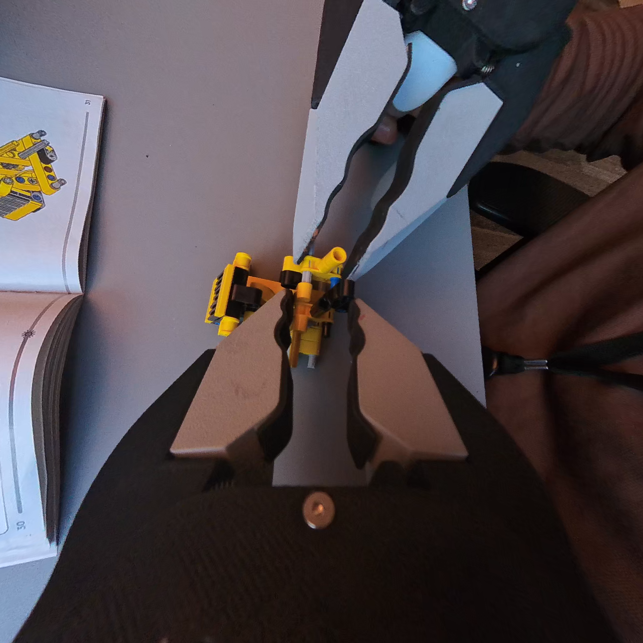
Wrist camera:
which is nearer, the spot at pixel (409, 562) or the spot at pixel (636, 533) The spot at pixel (409, 562)
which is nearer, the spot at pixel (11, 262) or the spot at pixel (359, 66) The spot at pixel (359, 66)
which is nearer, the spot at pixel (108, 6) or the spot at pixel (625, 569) The spot at pixel (625, 569)
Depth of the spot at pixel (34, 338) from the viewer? Around 11.2 cm
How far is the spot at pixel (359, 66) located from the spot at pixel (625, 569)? Around 28.0 cm
